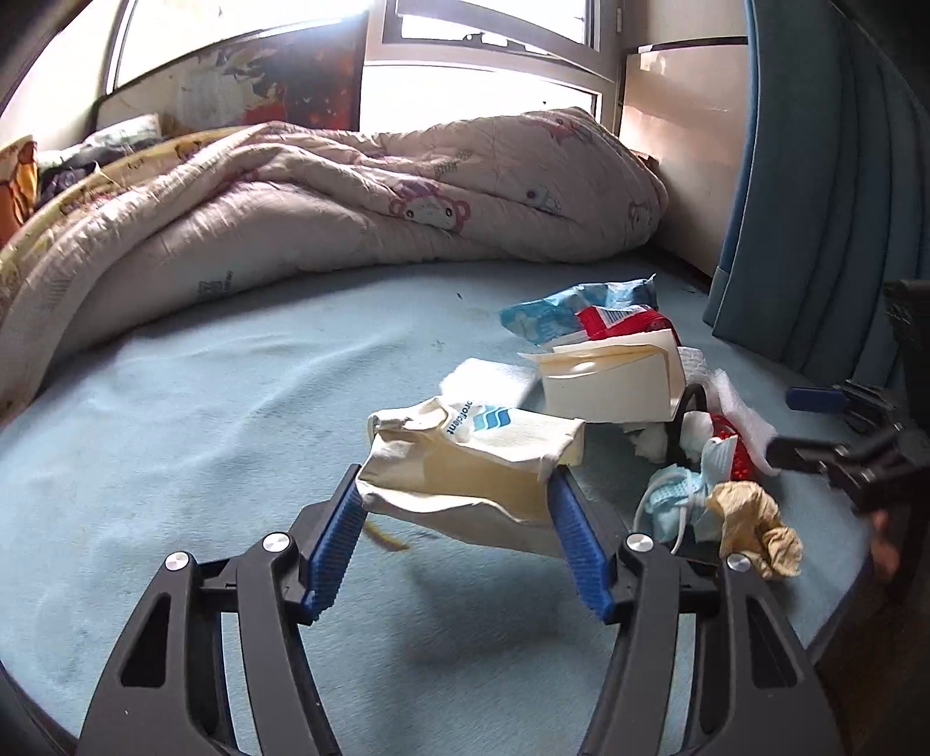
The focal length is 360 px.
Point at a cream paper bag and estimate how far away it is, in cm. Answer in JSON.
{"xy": [466, 471], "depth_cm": 10.3}
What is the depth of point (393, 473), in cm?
10.6
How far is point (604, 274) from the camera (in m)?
0.51
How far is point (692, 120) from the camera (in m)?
0.43
